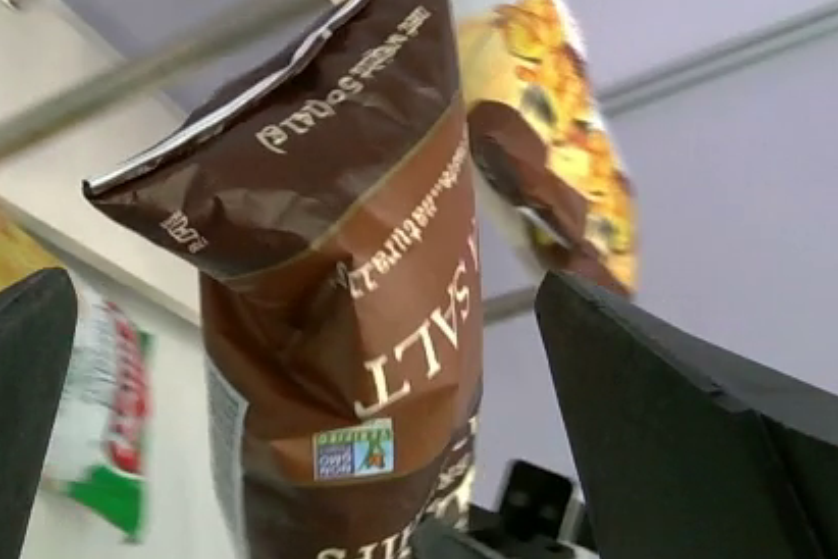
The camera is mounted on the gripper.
Find any bag and give the pixel.

(x=353, y=292)

